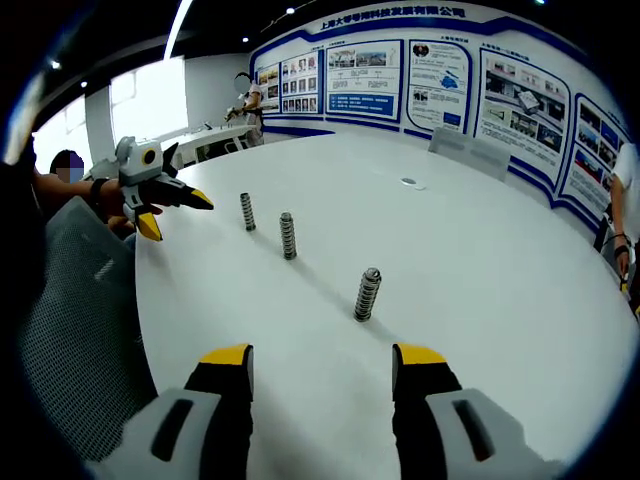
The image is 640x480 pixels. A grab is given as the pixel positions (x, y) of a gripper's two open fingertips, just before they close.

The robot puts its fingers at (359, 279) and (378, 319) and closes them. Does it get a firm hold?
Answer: Yes

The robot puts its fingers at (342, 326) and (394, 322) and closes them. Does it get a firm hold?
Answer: No

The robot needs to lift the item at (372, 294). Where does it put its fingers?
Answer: [[333, 296], [397, 299]]

